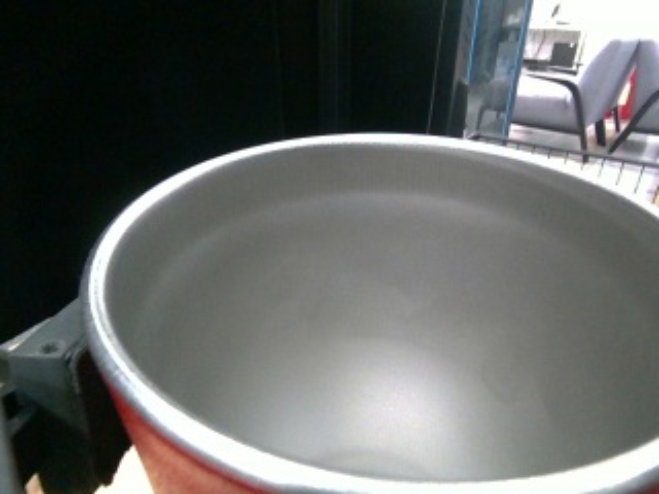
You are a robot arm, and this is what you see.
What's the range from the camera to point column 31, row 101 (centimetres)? 88.9cm
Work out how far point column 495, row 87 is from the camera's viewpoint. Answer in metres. 1.767m
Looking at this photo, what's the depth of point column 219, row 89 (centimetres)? 123.1cm
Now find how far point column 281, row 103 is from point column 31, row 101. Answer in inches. 28.1in
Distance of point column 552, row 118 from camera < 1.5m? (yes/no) no
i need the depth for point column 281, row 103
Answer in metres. 1.428m
